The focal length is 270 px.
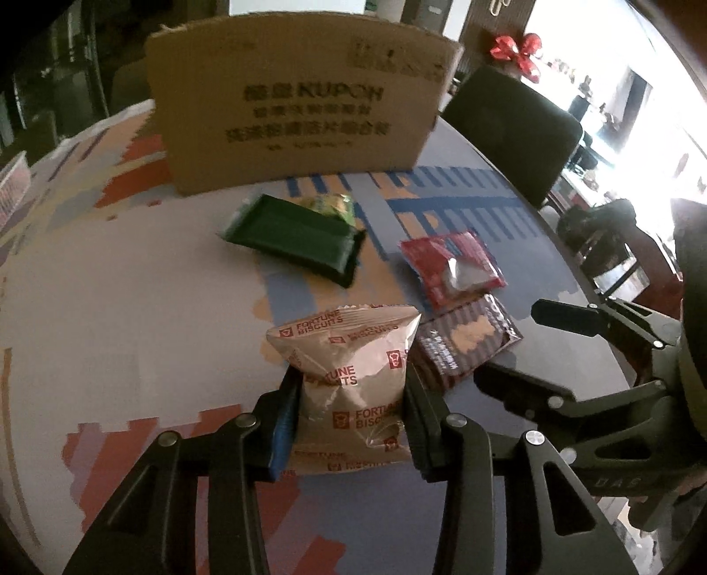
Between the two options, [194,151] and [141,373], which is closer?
[141,373]

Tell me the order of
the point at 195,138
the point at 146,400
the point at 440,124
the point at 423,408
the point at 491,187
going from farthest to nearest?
1. the point at 440,124
2. the point at 491,187
3. the point at 195,138
4. the point at 146,400
5. the point at 423,408

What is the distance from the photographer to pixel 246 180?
207 mm

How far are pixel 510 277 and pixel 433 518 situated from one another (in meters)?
0.20

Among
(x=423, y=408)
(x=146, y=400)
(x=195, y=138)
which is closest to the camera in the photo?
(x=423, y=408)

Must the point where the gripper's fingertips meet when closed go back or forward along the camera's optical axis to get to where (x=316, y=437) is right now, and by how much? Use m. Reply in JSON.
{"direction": "back", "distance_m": 0.040}

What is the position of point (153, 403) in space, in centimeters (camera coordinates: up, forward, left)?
(-5.9, 11.9, 11.4)

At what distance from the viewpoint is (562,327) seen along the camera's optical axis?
5.62 inches

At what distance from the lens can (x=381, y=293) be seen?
0.18 metres

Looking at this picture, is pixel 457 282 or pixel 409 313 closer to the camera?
pixel 409 313

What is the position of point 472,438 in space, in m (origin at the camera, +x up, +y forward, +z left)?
(-0.041, 0.067, -0.036)

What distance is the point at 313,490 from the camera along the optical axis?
11.4 centimetres

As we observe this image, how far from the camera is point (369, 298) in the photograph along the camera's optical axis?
0.17 meters

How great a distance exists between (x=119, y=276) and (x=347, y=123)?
21.5 centimetres

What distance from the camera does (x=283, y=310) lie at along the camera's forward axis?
161 mm

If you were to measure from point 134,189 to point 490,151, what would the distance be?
2.448 ft

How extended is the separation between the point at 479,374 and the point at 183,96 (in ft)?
0.82

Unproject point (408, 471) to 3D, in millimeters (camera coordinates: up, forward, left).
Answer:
(-93, 125, -31)

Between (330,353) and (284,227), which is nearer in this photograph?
(330,353)

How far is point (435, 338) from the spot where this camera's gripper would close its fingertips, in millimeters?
58

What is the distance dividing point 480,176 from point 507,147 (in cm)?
41.0

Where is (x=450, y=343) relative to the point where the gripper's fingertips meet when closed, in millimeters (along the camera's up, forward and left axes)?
(9, 25, -61)

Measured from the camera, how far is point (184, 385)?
12.8 cm

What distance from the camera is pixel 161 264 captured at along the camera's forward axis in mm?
163

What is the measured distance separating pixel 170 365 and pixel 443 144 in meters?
0.39

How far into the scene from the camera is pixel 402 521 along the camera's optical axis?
0.11m

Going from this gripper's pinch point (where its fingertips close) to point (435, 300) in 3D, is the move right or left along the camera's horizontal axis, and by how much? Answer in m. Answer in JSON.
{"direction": "right", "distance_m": 0.056}
